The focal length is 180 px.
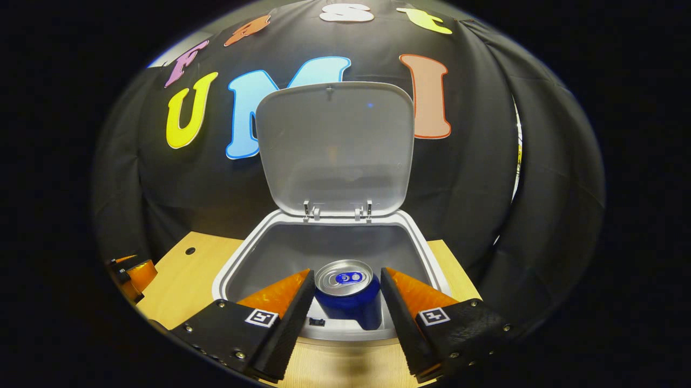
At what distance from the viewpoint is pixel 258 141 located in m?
0.178

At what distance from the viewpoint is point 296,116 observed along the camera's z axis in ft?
0.524

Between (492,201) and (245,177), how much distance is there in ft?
2.669

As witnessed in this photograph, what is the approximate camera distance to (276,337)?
2.17 inches

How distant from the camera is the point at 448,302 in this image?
0.078 m

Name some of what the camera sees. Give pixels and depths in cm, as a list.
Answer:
- white desktop bin [232,275]: 14.0 cm
- blue pop can [348,307]: 12.0 cm

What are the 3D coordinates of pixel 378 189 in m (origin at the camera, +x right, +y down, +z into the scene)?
(0.044, -0.030, 0.215)

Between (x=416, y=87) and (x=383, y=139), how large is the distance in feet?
1.046

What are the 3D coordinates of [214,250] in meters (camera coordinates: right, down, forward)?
(-0.481, 0.170, 0.520)

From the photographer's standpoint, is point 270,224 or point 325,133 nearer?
point 325,133

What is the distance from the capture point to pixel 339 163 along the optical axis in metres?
0.196

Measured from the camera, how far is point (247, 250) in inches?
7.05

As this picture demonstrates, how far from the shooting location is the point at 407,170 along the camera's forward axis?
0.194 m

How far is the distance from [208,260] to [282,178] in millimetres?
527

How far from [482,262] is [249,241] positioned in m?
0.867

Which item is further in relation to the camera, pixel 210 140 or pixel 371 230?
pixel 210 140

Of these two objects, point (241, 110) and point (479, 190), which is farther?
point (479, 190)

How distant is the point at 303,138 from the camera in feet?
0.583
